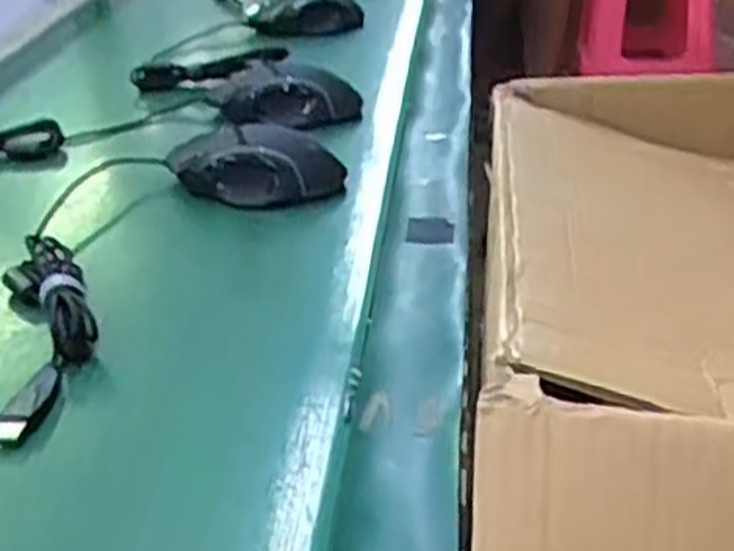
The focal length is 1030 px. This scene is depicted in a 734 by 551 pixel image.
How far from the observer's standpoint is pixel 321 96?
76.8 cm

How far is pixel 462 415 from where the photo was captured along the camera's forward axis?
1.529 feet

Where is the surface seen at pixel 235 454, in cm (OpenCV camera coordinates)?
(-5.7, 7.8, 44.8)

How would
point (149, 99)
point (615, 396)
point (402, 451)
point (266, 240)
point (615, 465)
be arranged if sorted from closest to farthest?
point (615, 465) → point (615, 396) → point (402, 451) → point (266, 240) → point (149, 99)

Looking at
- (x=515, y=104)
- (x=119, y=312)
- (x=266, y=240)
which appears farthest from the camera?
(x=515, y=104)

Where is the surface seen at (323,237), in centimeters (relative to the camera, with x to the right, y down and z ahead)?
(-2.6, -2.3, 61.9)

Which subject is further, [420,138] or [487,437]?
[420,138]

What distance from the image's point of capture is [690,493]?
0.354 metres

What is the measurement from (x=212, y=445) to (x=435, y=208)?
240mm

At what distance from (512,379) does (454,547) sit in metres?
0.066

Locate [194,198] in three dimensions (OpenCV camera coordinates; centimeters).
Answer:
(-11.1, -5.0, 66.9)

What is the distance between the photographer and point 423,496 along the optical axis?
40.4 centimetres

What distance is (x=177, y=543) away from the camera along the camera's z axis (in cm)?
40.8

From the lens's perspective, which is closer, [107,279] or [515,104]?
[107,279]

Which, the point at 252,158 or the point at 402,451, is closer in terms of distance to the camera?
the point at 402,451

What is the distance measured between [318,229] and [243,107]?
0.179 m

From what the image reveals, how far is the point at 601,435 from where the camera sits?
361 millimetres

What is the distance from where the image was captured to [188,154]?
671mm

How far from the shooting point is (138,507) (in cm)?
43.2

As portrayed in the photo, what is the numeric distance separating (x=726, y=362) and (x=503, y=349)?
0.399ft

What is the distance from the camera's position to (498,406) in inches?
14.66

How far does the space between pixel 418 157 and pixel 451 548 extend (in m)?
0.377

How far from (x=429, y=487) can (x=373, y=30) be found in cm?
79.9
